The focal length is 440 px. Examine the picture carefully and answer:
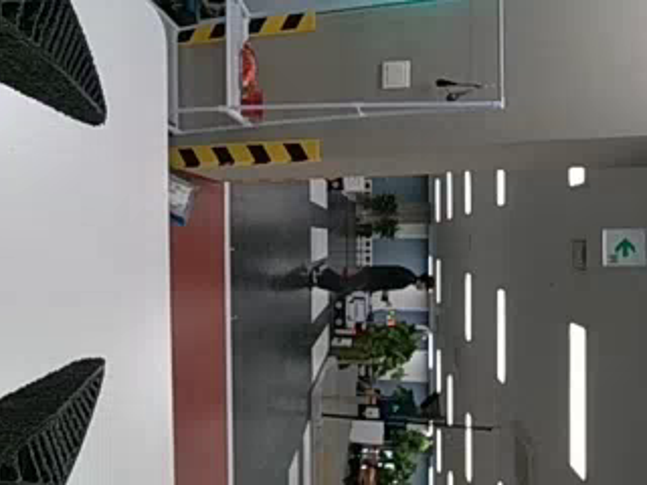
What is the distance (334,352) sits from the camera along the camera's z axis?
8925mm

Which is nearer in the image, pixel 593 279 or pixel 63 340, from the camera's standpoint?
pixel 63 340

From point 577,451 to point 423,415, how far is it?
115.51 inches

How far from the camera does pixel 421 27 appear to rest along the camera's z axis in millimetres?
2054

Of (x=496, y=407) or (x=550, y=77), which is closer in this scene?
(x=550, y=77)

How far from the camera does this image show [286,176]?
108.34 inches

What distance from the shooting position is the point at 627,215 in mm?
3102

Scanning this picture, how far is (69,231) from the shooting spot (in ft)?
1.36

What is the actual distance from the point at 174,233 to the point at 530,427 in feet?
15.31

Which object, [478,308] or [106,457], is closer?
[106,457]

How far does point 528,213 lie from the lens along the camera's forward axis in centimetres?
511.6

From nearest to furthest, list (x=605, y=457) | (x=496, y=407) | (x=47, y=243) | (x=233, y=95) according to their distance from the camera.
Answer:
(x=47, y=243), (x=233, y=95), (x=605, y=457), (x=496, y=407)

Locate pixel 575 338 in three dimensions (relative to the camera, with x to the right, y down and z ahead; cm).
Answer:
(210.7, 80.9, 387.6)

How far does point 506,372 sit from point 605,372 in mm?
2819

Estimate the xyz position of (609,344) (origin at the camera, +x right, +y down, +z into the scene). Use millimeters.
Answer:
(2068, 743, 3366)

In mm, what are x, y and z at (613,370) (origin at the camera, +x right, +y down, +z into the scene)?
(2057, 916, 3304)

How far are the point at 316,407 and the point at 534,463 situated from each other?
3008mm

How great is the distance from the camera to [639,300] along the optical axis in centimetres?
297.8

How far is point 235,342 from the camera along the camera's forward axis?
332.6 cm

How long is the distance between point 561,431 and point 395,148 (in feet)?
11.84

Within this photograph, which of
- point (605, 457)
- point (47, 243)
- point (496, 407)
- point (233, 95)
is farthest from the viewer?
point (496, 407)

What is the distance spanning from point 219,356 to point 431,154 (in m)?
1.91

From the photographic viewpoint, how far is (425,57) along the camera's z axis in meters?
2.05
